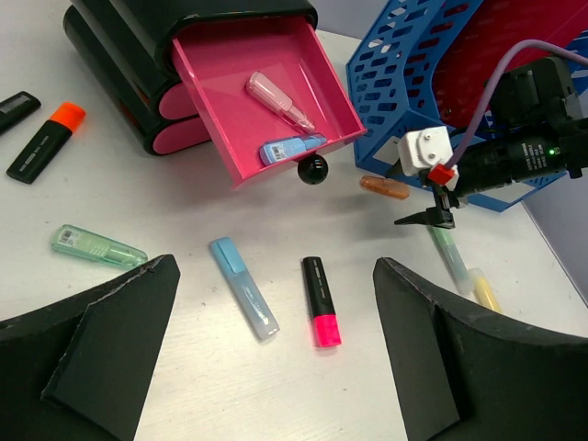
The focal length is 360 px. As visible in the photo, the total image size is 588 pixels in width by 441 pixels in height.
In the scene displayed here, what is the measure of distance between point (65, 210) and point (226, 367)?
0.728 feet

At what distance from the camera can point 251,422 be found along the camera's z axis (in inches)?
13.03

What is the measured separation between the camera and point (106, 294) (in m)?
0.099

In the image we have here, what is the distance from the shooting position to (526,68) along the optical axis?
0.344 meters

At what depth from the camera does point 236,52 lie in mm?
360

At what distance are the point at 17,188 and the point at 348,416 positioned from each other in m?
0.401

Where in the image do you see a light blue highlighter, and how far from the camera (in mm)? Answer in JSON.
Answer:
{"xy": [244, 288], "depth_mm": 378}

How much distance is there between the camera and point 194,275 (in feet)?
1.236

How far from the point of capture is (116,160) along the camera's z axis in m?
0.403

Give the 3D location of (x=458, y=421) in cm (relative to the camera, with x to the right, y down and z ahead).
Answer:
(3.7, 4.3, 7.7)

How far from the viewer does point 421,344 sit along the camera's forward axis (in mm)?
97

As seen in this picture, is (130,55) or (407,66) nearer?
(130,55)

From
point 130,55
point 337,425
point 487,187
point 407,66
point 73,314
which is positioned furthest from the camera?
point 407,66

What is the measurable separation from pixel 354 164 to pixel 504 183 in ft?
0.729

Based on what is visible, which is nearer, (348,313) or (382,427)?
(382,427)

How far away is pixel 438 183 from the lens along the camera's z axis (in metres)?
0.367

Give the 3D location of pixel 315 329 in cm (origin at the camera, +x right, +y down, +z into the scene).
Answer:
(3.2, 11.8, 40.2)

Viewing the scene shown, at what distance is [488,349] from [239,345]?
1.059ft
